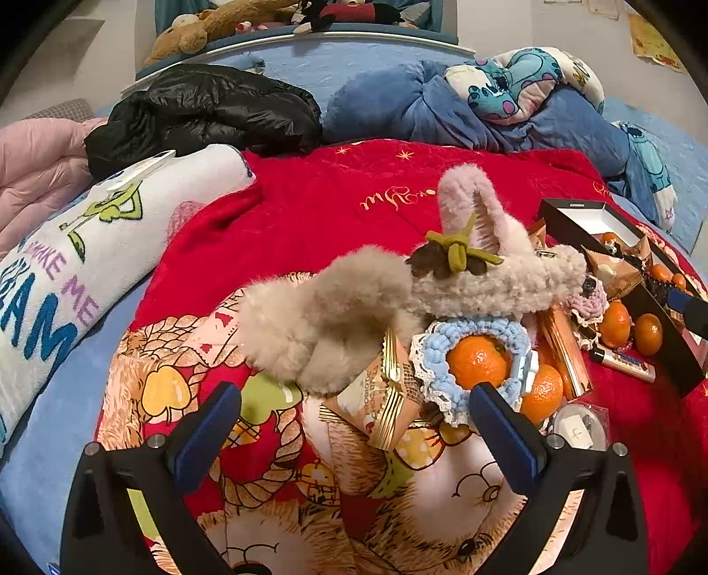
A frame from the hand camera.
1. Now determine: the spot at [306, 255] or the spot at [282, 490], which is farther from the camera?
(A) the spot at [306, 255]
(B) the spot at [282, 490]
A
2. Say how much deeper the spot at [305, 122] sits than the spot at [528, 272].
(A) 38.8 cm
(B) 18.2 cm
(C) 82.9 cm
A
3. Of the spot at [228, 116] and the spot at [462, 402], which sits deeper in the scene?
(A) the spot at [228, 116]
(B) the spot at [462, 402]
A
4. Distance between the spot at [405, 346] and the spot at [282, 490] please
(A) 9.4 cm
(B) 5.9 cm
A
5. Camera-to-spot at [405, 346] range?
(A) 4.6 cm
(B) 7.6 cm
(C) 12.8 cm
C
